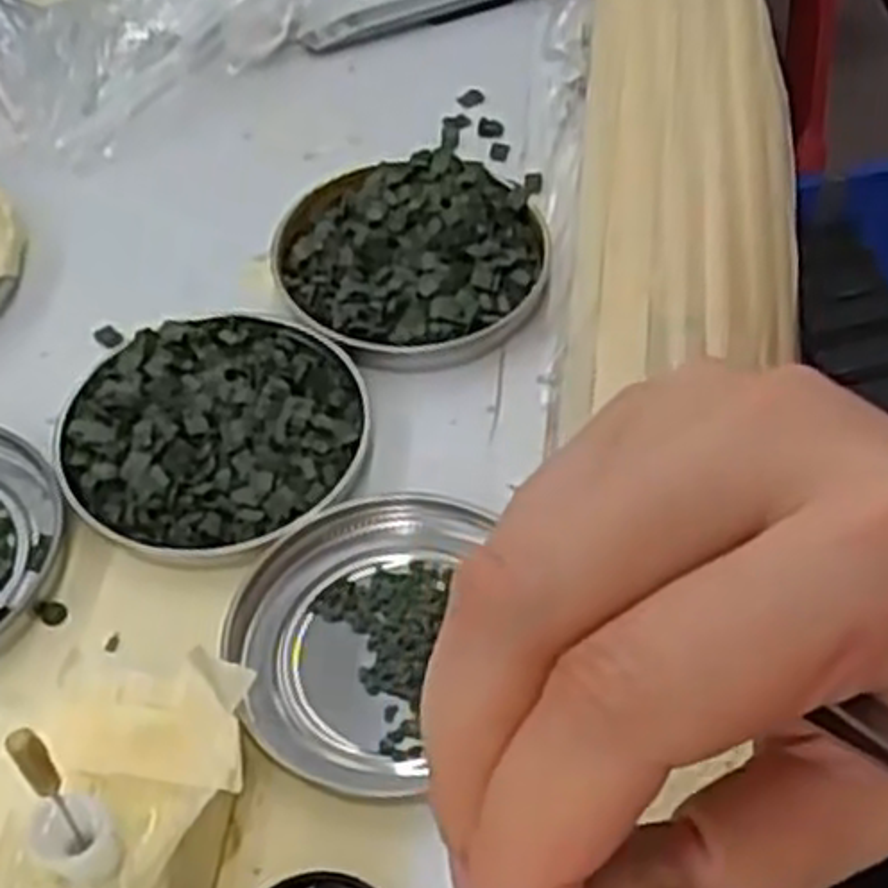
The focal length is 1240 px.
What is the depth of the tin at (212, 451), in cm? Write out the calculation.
Opposite edges: (55, 437), (372, 437)
Actual size ≈ 8.3 cm
Apparent size = 372 − 55 = 317 px
Distance from the camera = focal length × actual size / apparent size = 1240 × 8.3 / 317 = 32.5 cm
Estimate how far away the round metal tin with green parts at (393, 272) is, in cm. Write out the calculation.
Opposite edges: (271, 257), (548, 257)
Actual size ≈ 8.1 cm
Apparent size = 548 − 271 = 277 px
Distance from the camera = focal length × actual size / apparent size = 1240 × 8.1 / 277 = 36.3 cm
